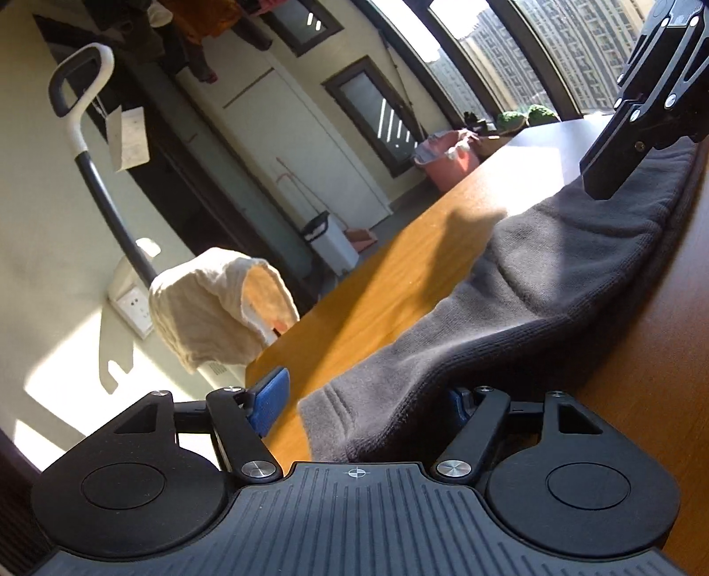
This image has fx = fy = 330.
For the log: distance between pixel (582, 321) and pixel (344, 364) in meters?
roughly 0.20 meters
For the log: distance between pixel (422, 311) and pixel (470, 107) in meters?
roughly 2.40 meters
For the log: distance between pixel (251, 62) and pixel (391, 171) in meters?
roughly 1.45 meters
